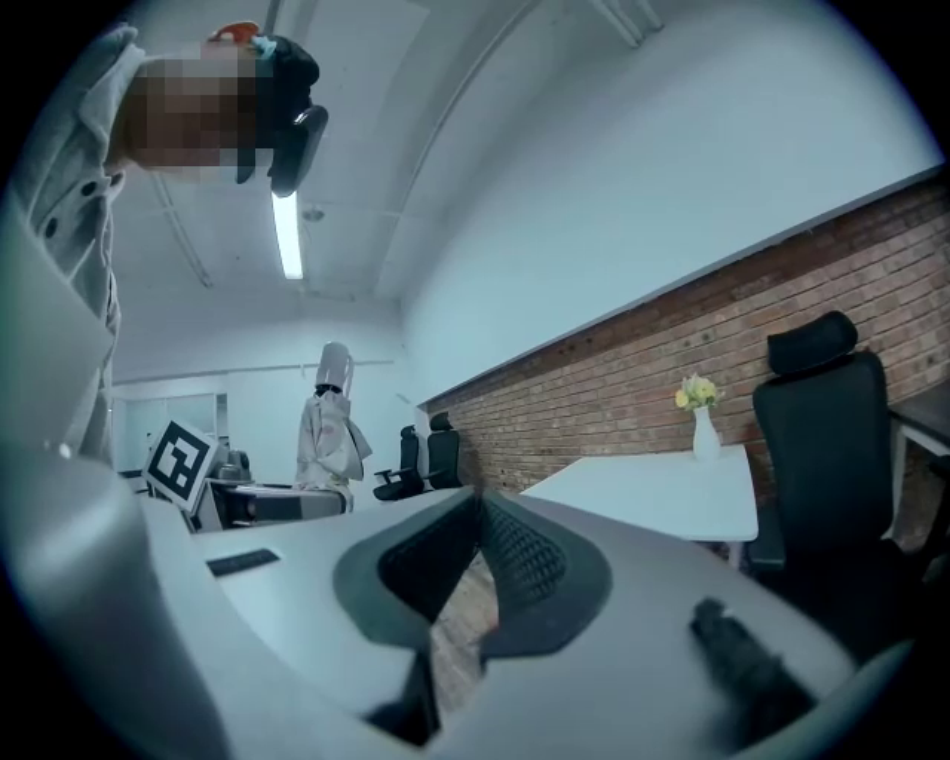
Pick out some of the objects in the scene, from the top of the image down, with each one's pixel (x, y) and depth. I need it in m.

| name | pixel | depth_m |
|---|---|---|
| black office chair | [443, 441] | 2.126 |
| black office chair | [407, 481] | 2.504 |

